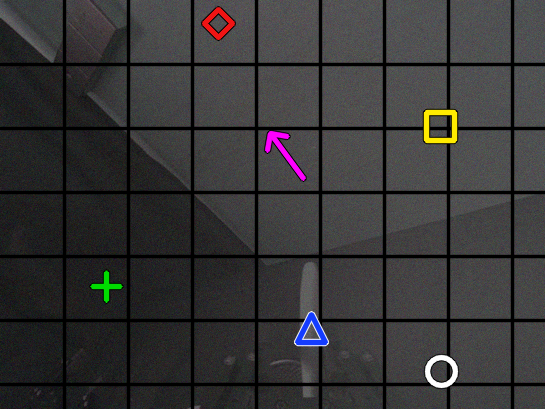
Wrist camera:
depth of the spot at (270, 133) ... 0.766 m
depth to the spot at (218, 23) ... 0.640 m
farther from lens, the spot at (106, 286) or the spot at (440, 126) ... The spot at (106, 286)
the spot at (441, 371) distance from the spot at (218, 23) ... 0.656 m
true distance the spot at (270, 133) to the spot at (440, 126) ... 0.350 m
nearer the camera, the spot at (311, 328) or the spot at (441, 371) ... The spot at (311, 328)
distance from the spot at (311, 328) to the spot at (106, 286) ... 0.916 m
